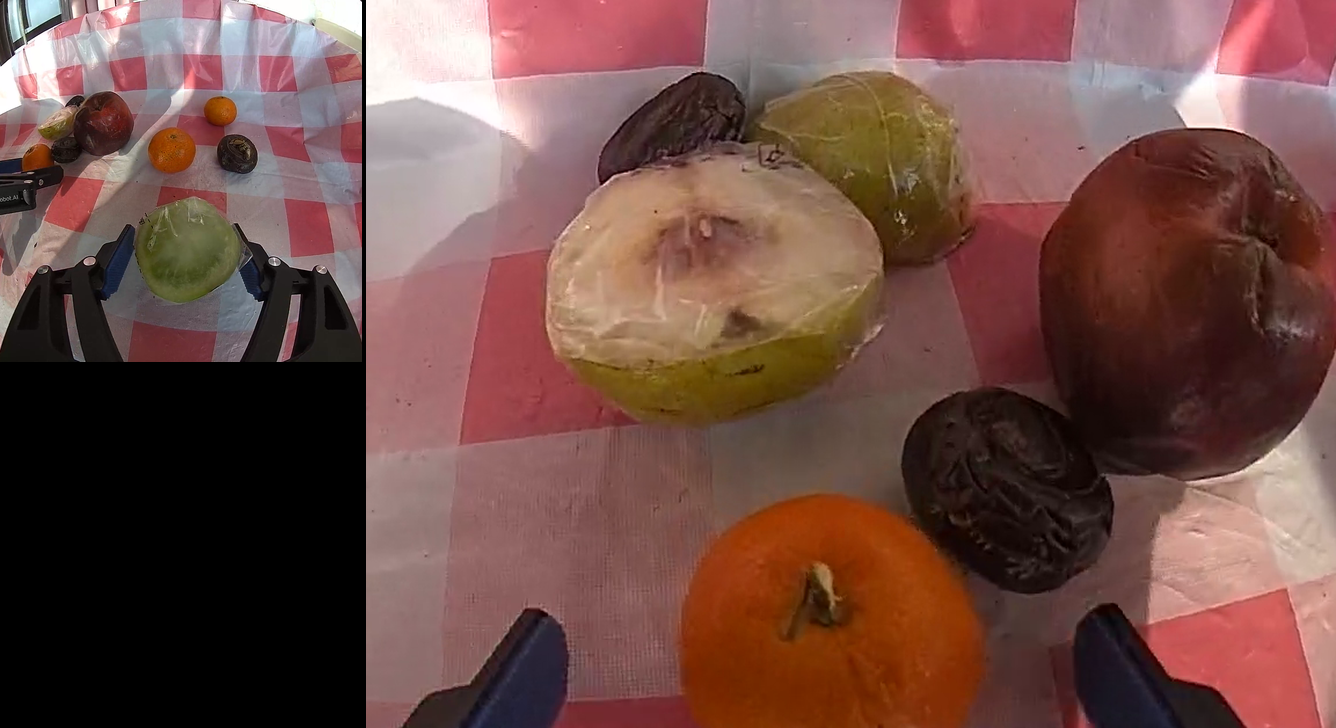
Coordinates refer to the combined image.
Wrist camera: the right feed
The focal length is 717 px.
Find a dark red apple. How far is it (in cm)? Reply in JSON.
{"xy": [1193, 301], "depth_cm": 10.3}
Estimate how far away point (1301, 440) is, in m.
0.142
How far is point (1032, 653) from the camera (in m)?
0.121
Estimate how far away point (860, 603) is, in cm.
8.9
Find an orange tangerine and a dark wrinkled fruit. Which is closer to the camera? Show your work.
Orange tangerine: at (834, 643), depth ≈ 8.7 cm
Dark wrinkled fruit: at (1007, 491), depth ≈ 11.0 cm
Comparison: 8.7 < 11.0
Answer: orange tangerine
